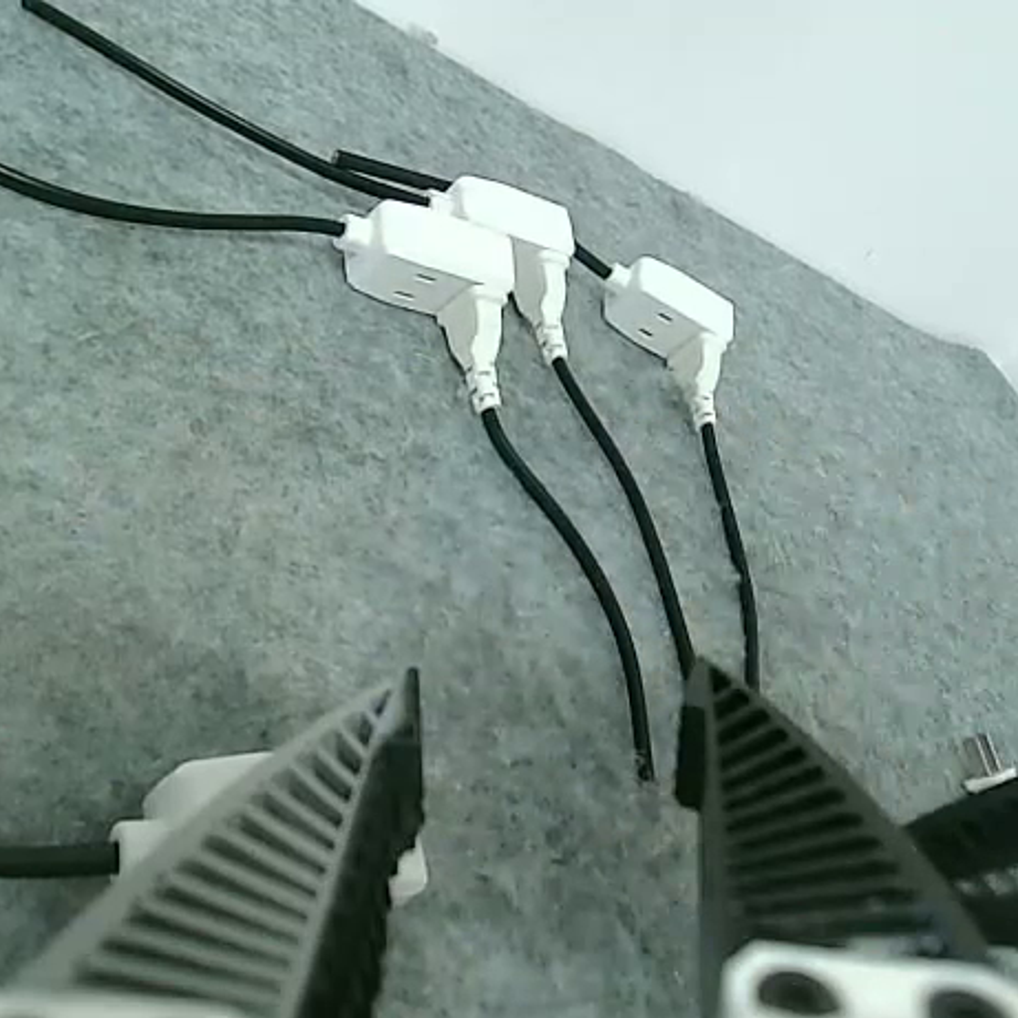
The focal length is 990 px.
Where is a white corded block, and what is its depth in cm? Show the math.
Position in the image: (663, 308)
Opposite edges: (654, 352), (720, 297)
Size in the image = √((720 − 654)² + (352 − 297)²) = 86 px
Actual size ≈ 3.6 cm
Distance from the camera = focal length × actual size ÷ size in the image = 990 × 3.6 ÷ 86 = 41.4 cm
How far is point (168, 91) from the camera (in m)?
0.311
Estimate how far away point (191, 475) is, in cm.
24.1
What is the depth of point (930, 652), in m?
0.439
